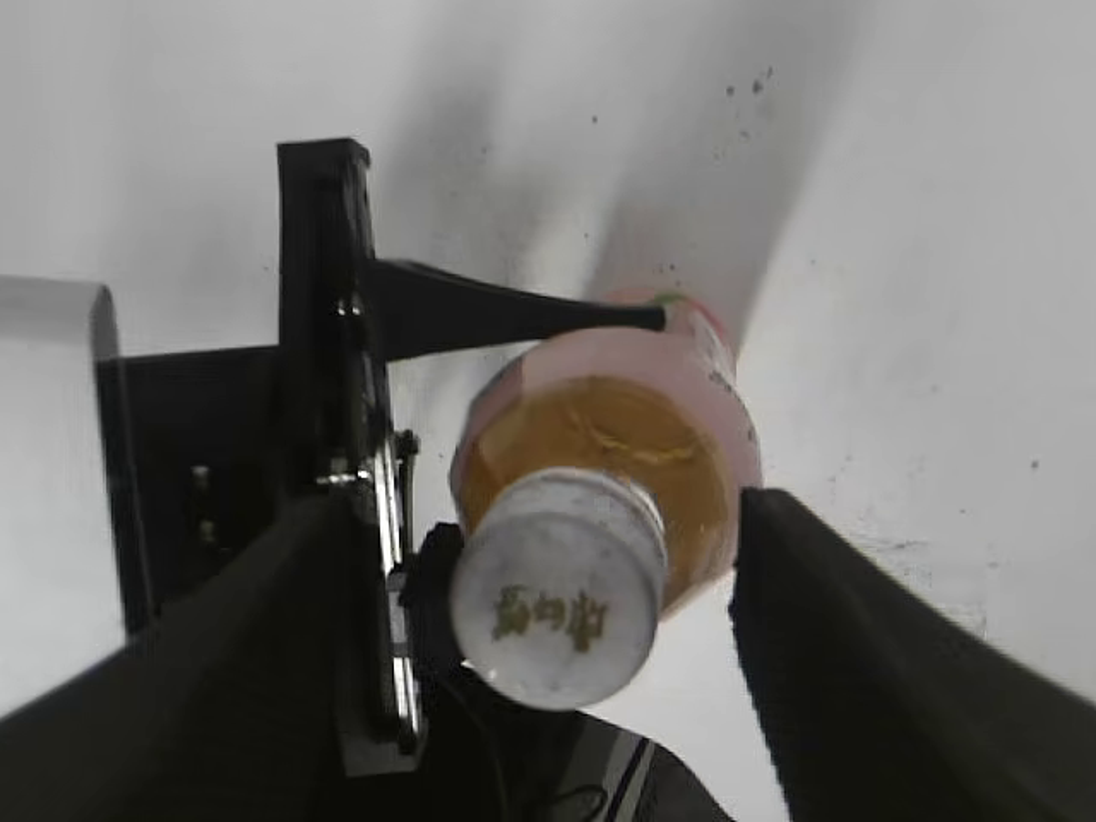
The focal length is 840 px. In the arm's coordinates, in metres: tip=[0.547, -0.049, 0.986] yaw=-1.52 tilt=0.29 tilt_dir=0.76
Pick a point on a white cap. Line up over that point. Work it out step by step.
White cap: at (560, 569)
Spot straight below the gripper: (544, 555)
Gap right in the picture: about 0.003 m
Gap up in the picture: about 0.001 m
Picture right, in the arm's axes = (cos(yaw), sin(yaw)) = (cos(-1.52), sin(-1.52)) = (0.051, -0.999)
Picture up, in the arm's axes = (-sin(yaw), cos(yaw)) = (0.999, 0.051)
Move = gap right * picture right + gap up * picture up = 0.003 * (0.051, -0.999) + 0.001 * (0.999, 0.051) = (0.001, -0.003) m
Goal = tip + move = (0.547, -0.049) + (0.001, -0.003) = (0.548, -0.052) m
Distance to move = sqrt(0.001^2 + (-0.003)^2) = 0.003 m
Already lined up (within 0.02 m)? 0.003 < 0.02, so yes
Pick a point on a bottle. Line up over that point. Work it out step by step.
Bottle: at (607, 458)
Spot straight below the gripper: (544, 555)
Gap right in the picture: about 0.005 m
Gap up in the picture: about 0.005 m
Picture right, in the arm's axes = (cos(yaw), sin(yaw)) = (cos(-1.52), sin(-1.52)) = (0.051, -0.999)
Picture up, in the arm's axes = (-sin(yaw), cos(yaw)) = (0.999, 0.051)
Move = gap right * picture right + gap up * picture up = 0.005 * (0.051, -0.999) + 0.005 * (0.999, 0.051) = (0.005, -0.005) m
Goal = tip + move = (0.547, -0.049) + (0.005, -0.005) = (0.552, -0.054) m
Distance to move = sqrt(0.005^2 + (-0.005)^2) = 0.007 m
Already lined up (within 0.02 m)? 0.007 < 0.02, so yes
